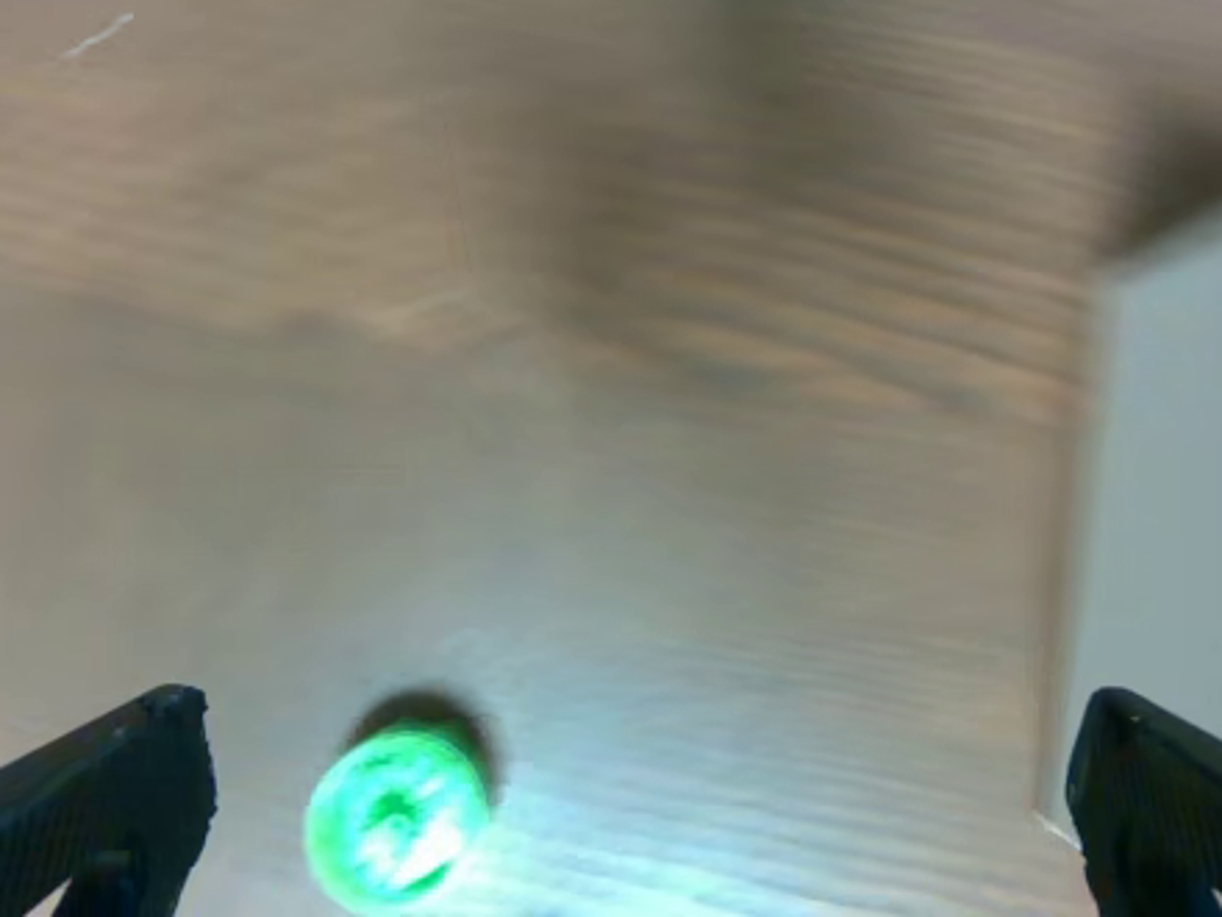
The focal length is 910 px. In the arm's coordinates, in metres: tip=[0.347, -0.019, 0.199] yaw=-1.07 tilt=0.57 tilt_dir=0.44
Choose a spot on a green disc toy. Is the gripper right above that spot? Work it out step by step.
Green disc toy: at (395, 807)
Where the gripper would land: (598, 586)
Gap right in the image ≈ -0.061 m
Gap up in the image ≈ -0.066 m
Image right, in the arm's axes = (cos(yaw), sin(yaw)) = (cos(-1.07), sin(-1.07)) = (0.480, -0.877)
Image up, in the arm's axes = (-sin(yaw), cos(yaw)) = (0.877, 0.480)
Move = gap right × image right + gap up × image up = -0.061 × (0.480, -0.877) + (-0.066) × (0.877, 0.480) = (-0.087, 0.022) m
New position = tip + move = (0.347, -0.019) + (-0.087, 0.022) = (0.260, 0.003) m
Distance to move = √((-0.087)² + 0.022²) = 0.090 m
Lined up (within 0.02 m)? 0.090 ≥ 0.02, so no
